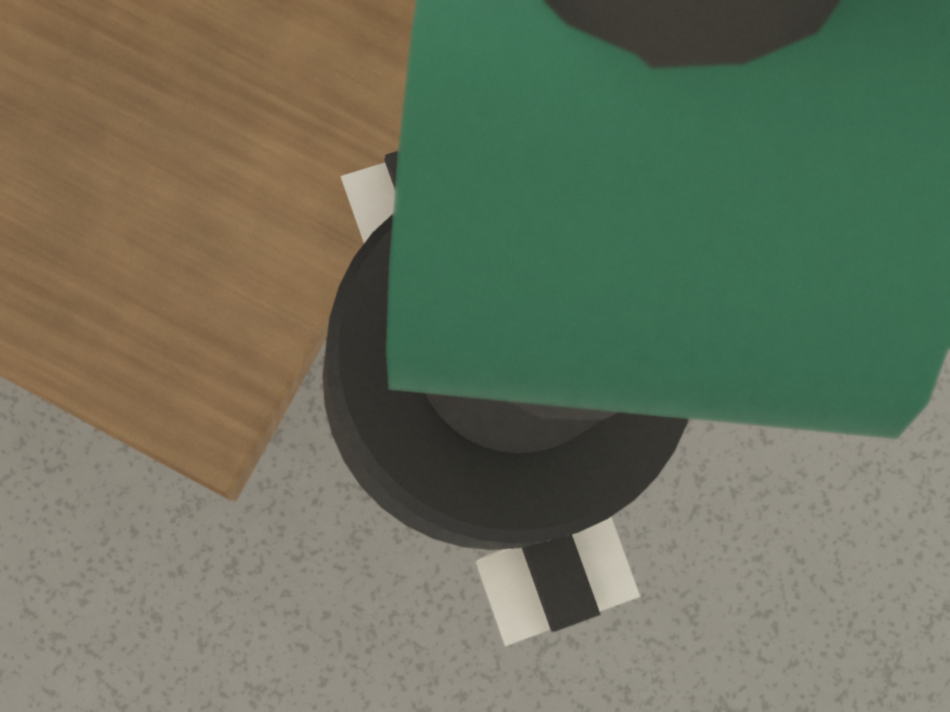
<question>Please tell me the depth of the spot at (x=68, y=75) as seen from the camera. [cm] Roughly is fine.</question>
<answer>70</answer>
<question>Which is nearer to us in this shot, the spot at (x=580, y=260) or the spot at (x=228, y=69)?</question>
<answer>spot at (x=580, y=260)</answer>
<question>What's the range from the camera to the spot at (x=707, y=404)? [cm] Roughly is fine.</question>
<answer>20</answer>
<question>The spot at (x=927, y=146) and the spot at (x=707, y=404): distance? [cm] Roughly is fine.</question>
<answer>4</answer>
